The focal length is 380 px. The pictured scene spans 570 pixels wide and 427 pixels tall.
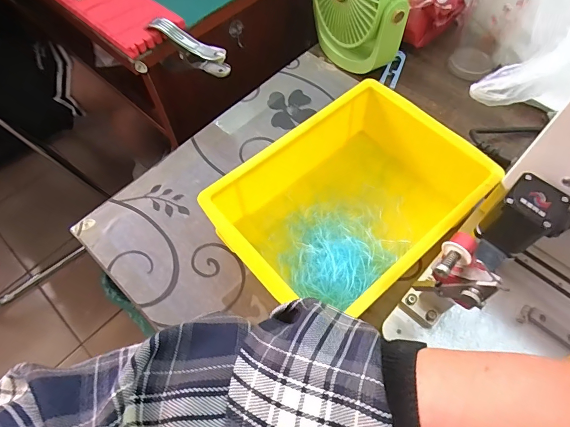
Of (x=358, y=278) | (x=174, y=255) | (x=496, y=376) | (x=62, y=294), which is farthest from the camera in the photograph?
(x=62, y=294)

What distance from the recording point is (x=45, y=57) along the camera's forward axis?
0.705m

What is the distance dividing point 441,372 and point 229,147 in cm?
37.4

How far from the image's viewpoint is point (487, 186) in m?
0.350

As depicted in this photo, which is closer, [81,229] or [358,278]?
[358,278]

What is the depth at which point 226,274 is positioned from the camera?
1.293 feet

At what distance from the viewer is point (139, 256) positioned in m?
0.410

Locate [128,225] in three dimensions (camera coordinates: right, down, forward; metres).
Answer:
(-0.178, 0.014, 0.426)

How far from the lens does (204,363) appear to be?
0.601ft

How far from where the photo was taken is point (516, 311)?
0.345 metres

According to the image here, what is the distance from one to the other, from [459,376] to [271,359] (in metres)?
0.081

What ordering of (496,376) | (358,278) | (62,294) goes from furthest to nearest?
(62,294), (358,278), (496,376)

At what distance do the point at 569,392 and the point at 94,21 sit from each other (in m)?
0.548

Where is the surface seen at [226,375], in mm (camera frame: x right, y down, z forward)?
(-28, 77, 178)

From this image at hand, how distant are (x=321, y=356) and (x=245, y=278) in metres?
0.226

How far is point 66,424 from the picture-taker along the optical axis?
0.158 meters

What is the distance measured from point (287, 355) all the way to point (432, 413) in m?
0.064

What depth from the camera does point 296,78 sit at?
20.63 inches

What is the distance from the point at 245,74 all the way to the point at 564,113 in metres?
0.452

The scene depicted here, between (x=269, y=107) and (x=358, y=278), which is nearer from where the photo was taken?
(x=358, y=278)

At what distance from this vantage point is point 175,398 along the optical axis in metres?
0.171

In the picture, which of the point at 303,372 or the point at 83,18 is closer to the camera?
the point at 303,372

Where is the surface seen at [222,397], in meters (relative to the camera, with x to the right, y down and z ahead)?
(-0.029, 0.084, 0.171)
